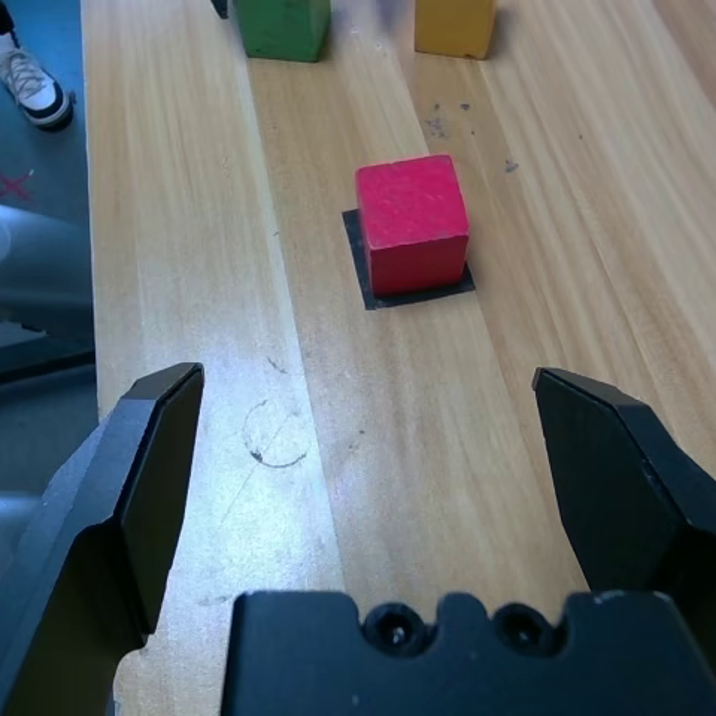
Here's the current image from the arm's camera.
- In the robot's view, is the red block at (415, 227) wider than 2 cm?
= yes
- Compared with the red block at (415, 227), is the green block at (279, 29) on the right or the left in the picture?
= left
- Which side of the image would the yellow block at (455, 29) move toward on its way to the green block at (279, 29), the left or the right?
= left
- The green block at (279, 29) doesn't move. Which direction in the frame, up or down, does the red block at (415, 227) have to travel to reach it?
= up
